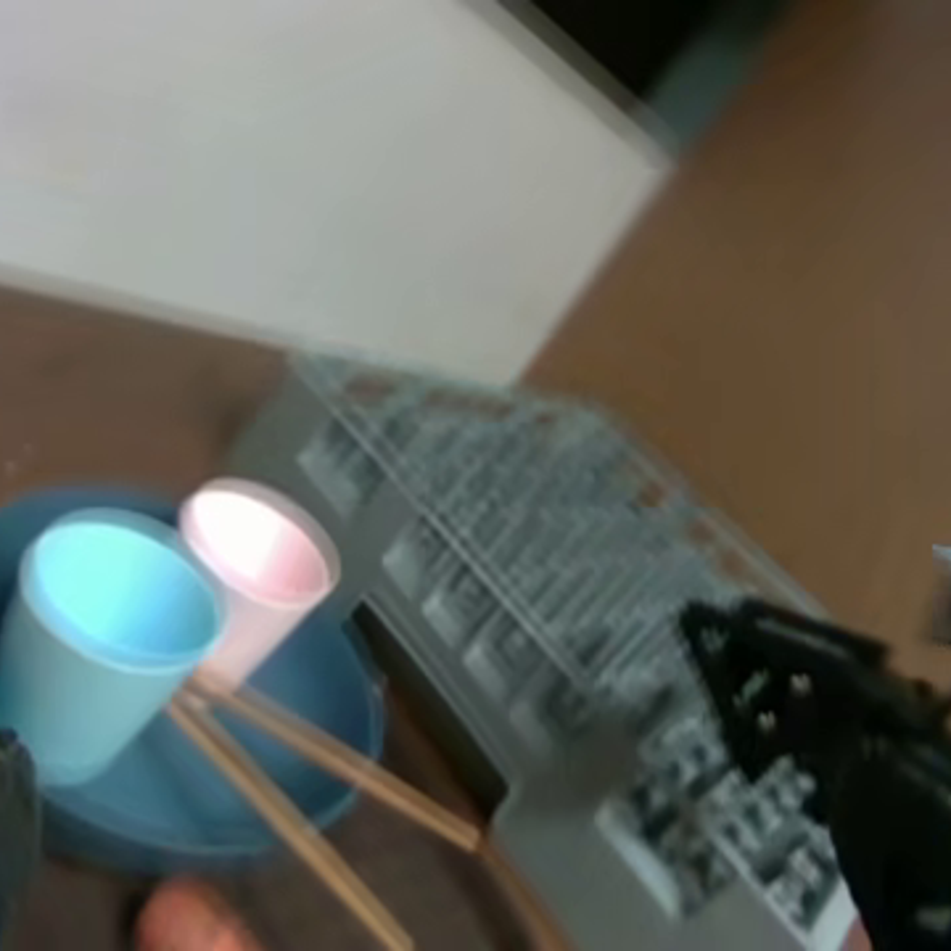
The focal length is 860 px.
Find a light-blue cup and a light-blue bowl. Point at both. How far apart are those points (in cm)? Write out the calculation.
Light-blue cup: pixel (117, 611), depth: about 35.2 cm
Light-blue bowl: pixel (170, 804), depth: about 35.9 cm
Difference across the image: about 8.5 cm
Depth difference = 35.9 - 35.2 = 0.7 cm
Straight-line distance = sqrt(difference across the image^2 + depth difference^2) = sqrt(8.5^2 + 0.7^2) = 8.5 cm
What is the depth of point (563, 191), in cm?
98.0
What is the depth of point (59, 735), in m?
0.313
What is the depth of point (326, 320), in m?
0.881
